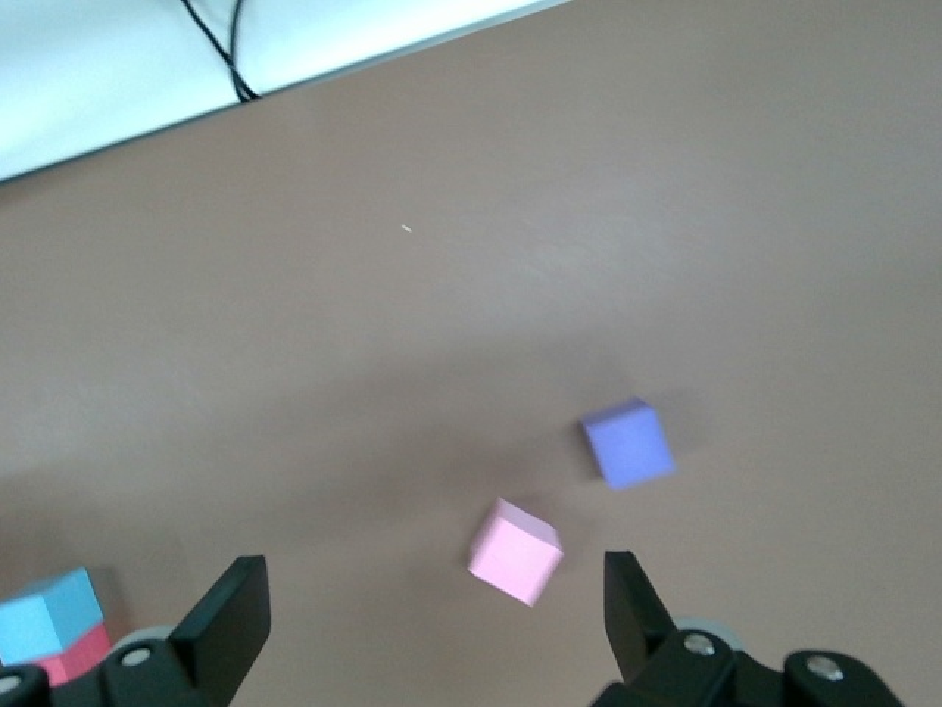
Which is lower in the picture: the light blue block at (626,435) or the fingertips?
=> The fingertips
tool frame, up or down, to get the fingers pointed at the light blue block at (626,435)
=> down
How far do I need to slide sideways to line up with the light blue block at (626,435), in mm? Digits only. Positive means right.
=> 148
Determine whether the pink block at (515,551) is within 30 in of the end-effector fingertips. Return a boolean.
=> True
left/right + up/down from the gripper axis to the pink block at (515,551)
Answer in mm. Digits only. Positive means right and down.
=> (52, 158)
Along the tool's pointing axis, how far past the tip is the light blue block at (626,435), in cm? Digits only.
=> 33.4
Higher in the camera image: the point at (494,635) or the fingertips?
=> The fingertips
